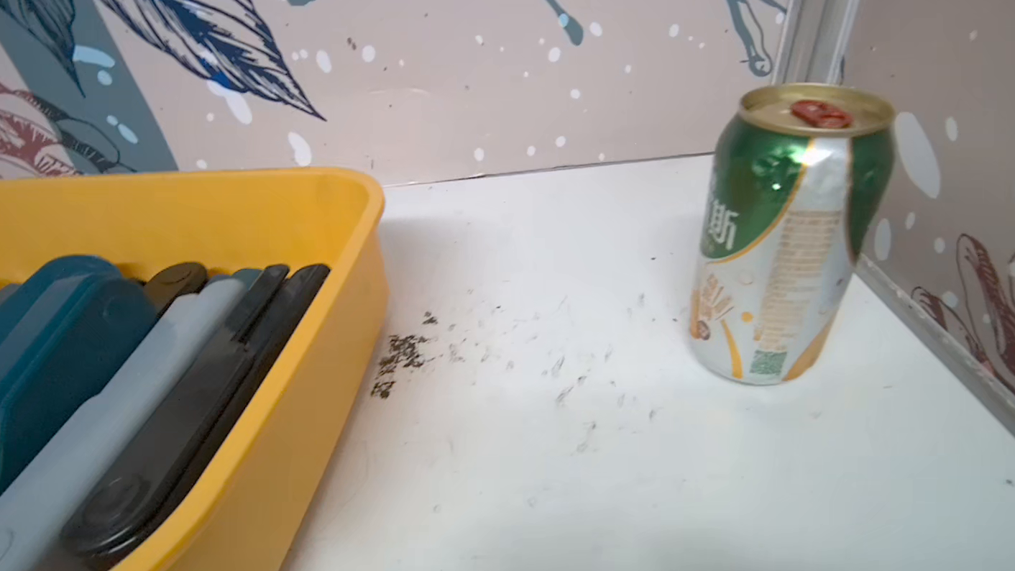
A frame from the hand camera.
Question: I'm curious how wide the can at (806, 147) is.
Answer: 0.061m

